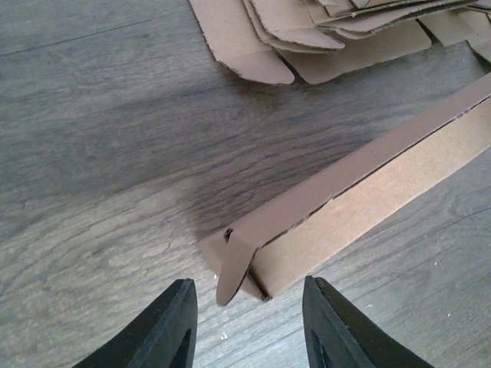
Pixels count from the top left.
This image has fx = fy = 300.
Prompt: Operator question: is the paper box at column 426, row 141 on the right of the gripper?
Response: Yes.

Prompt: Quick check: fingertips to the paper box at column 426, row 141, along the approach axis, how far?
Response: I'd say 3.5 inches.

